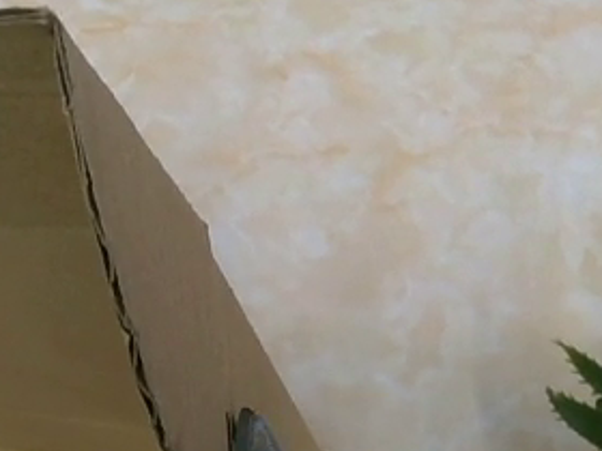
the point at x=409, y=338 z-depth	37.9 centimeters.
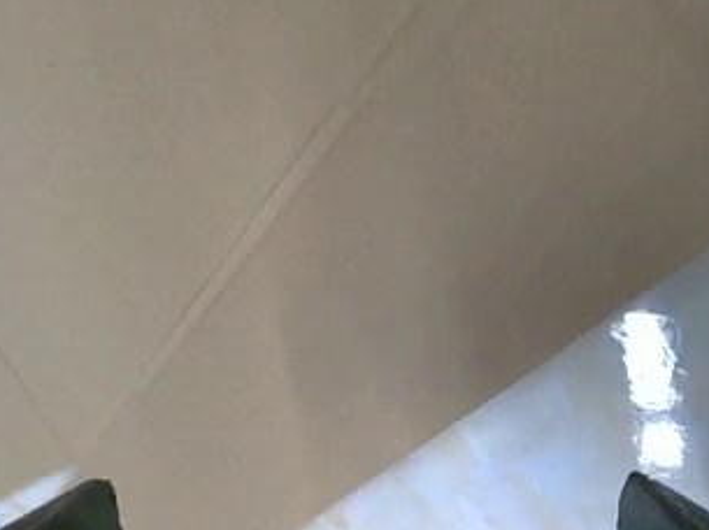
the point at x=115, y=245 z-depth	26.2 centimeters.
